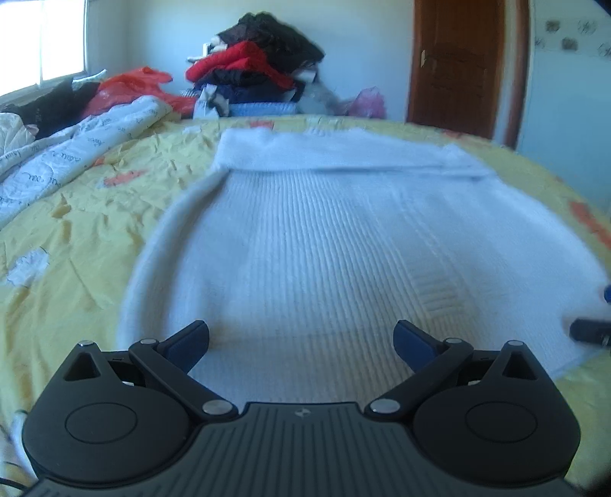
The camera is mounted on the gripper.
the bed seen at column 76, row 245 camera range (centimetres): 22.1
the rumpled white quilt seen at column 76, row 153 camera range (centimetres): 37.7
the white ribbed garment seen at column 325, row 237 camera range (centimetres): 23.2
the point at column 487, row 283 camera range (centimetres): 18.8
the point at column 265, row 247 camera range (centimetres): 22.2
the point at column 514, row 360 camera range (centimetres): 7.2
